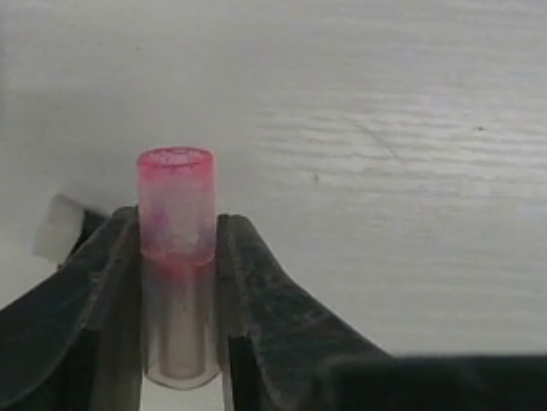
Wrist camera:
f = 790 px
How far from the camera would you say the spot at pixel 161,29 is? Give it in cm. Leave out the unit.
15.9
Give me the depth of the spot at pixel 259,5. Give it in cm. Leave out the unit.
16.0
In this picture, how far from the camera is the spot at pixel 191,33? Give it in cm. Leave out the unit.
16.1
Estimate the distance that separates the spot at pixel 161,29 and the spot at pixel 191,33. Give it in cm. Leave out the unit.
0.6
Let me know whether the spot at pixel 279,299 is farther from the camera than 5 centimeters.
yes
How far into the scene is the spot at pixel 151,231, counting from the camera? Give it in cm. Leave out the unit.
13.5
